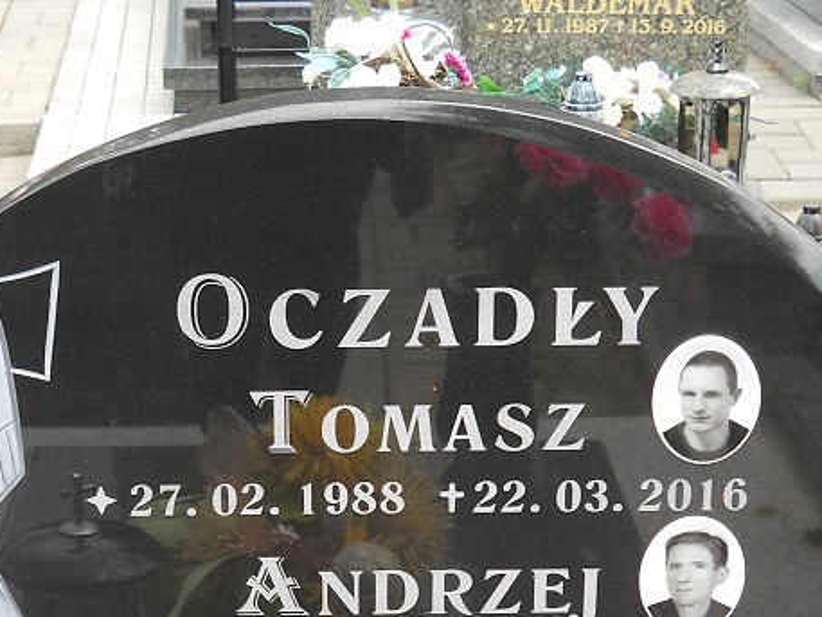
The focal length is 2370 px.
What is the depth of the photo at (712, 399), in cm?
177.7
